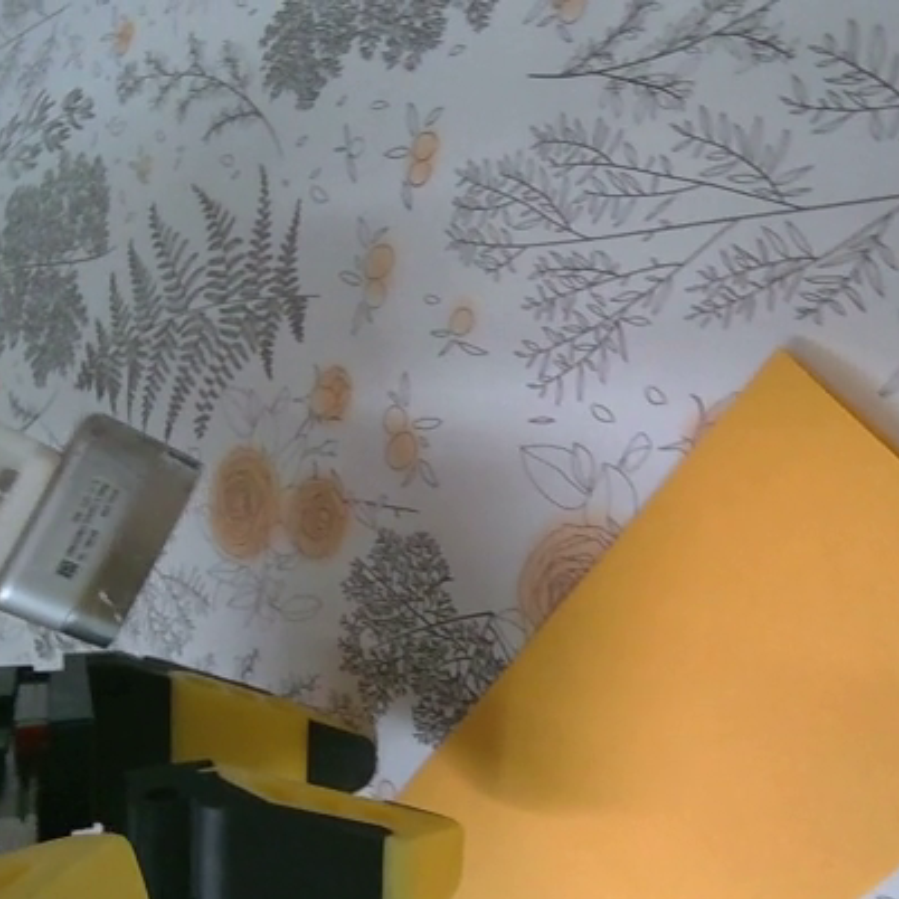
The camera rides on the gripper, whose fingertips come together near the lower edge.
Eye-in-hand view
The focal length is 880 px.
Which side of the fingers is the paper at [803, 694] on, and how far over, in centimeters?
Answer: 5.1 right
What's the forward offset of the paper at [803, 694] from the fingertips along the tool axis, in centimeters? Digits only.
Answer: 8.6
